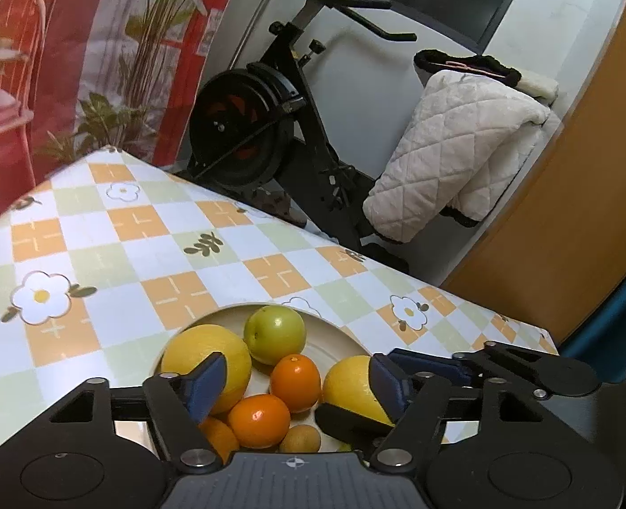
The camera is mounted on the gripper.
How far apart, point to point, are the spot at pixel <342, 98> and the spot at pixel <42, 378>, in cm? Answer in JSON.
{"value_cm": 129.9}
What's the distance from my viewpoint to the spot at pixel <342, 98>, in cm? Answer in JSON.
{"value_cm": 121.3}
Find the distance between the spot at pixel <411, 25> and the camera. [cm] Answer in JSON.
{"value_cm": 95.9}
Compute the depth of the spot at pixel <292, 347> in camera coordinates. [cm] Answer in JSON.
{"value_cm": 23.2}
